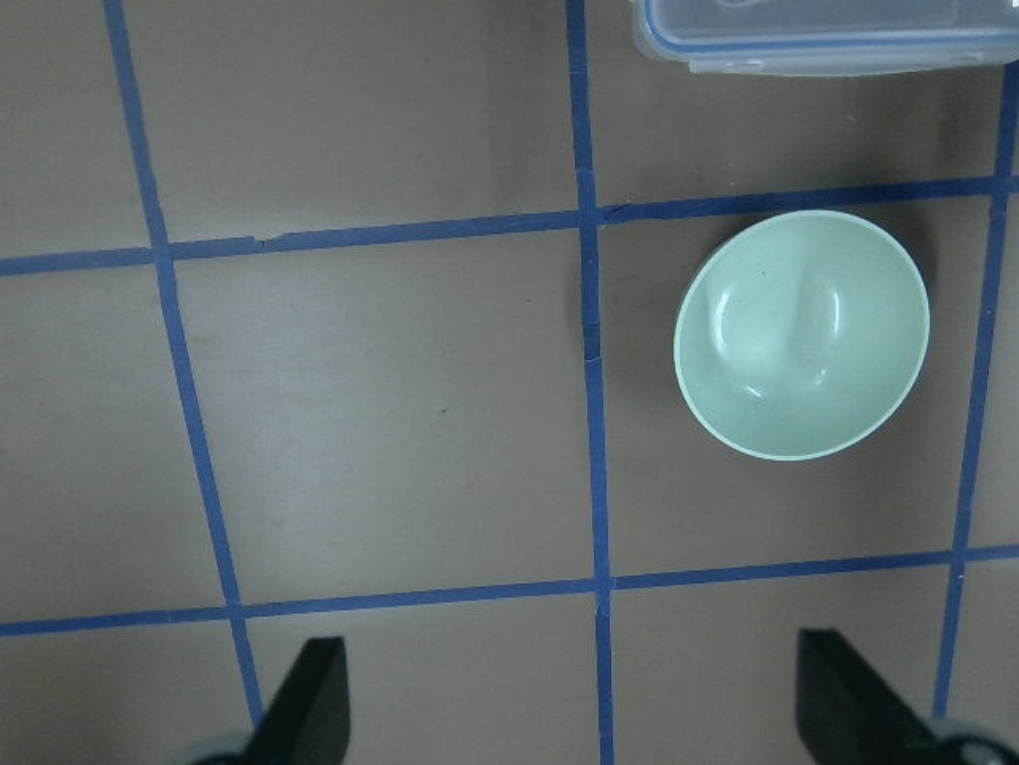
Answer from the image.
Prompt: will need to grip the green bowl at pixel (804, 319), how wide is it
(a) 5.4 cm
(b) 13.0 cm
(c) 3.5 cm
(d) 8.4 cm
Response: b

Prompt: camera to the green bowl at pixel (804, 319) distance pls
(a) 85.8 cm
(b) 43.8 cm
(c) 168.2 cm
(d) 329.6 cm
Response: b

